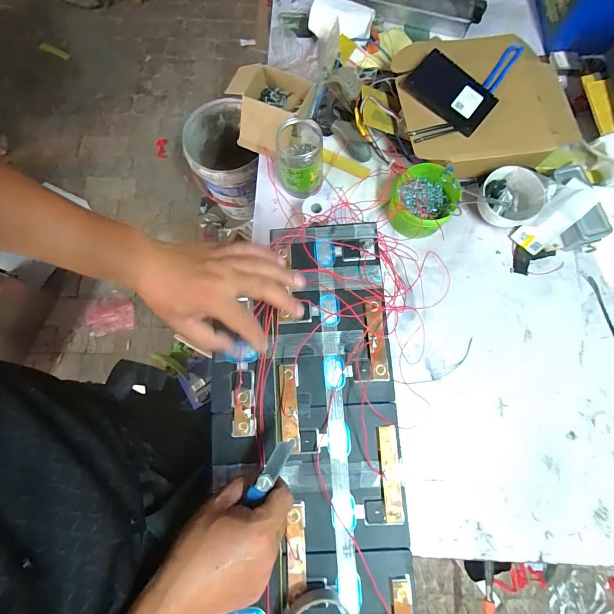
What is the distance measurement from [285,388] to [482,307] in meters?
0.442

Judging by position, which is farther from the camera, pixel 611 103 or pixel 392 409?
pixel 611 103

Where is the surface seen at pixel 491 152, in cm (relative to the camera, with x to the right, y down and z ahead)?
(34.3, -28.9, 64.3)

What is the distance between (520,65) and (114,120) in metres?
1.739

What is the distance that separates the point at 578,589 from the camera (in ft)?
3.828

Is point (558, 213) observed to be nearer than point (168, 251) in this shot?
No

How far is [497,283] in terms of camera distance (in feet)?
2.207

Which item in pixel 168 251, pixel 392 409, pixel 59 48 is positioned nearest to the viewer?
pixel 168 251

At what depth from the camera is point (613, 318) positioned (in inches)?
25.81

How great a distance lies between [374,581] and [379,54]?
0.944 meters

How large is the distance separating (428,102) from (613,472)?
73.8cm

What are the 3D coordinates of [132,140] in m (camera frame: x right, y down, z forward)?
(-0.830, -0.796, 1.646)

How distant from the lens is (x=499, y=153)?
0.644 m

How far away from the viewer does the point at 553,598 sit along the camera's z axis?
1.167 meters

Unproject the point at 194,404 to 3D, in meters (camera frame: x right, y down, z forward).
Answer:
(-0.378, 0.328, 1.157)

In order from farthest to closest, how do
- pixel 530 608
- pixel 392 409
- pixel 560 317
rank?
pixel 530 608 > pixel 560 317 > pixel 392 409

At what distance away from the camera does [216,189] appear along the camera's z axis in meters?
1.279

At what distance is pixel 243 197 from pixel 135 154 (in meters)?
0.700

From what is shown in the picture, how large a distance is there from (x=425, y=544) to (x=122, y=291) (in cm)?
139.1

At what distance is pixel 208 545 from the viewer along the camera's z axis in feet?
1.009

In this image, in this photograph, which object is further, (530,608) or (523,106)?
(530,608)

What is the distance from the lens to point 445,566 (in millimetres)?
1199

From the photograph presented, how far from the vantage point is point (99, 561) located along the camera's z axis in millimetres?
259
